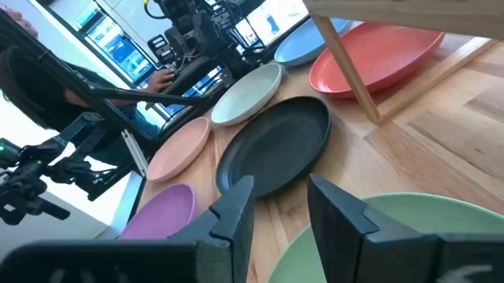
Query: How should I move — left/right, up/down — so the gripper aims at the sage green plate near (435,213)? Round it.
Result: 12cm right; 6cm down
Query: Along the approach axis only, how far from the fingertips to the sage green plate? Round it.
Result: Approx. 6cm
